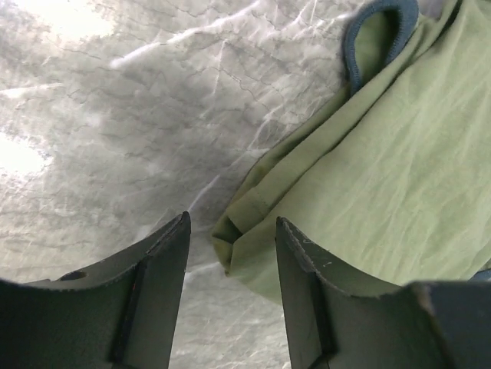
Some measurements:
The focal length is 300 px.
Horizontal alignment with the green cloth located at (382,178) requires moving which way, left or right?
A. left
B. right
B
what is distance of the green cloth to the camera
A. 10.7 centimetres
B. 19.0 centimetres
B
